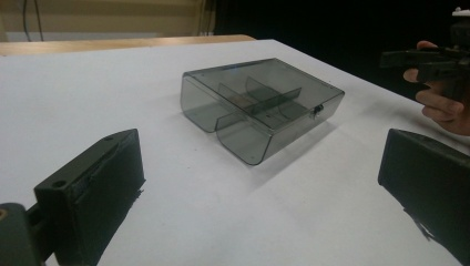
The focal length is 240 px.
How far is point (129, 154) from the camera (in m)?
0.074
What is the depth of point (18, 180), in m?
0.166
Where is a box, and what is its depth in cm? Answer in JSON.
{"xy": [249, 92], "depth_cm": 36.1}
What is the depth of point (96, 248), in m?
0.060
